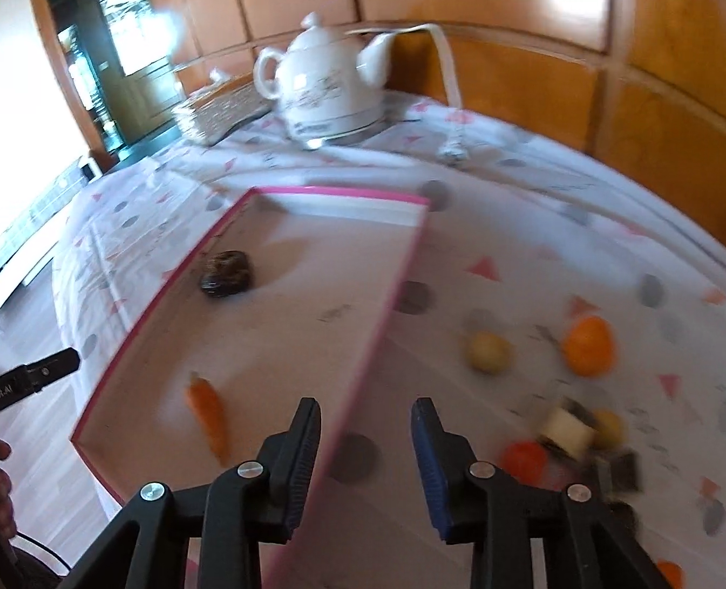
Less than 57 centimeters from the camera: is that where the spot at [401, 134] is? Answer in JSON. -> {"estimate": true}
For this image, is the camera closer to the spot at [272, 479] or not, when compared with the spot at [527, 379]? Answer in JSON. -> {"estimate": true}
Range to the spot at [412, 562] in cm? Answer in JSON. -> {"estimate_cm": 12.9}
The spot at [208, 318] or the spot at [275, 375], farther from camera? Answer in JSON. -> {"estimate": "spot at [208, 318]"}
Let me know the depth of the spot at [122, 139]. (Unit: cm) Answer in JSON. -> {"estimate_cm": 290.2}
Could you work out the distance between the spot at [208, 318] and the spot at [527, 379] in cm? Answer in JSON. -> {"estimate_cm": 24.1}
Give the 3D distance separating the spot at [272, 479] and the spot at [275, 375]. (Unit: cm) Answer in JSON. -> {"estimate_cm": 14.2}
